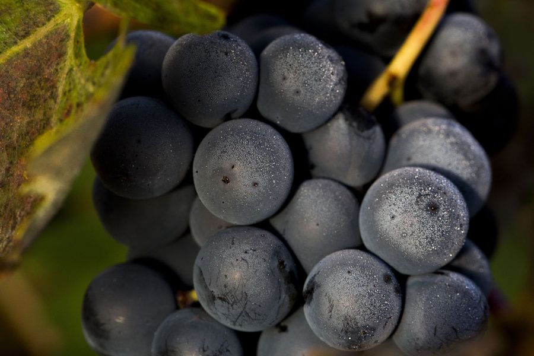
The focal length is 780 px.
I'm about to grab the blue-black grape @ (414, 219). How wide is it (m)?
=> 0.014 m
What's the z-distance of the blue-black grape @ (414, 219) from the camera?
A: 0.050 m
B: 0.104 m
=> B
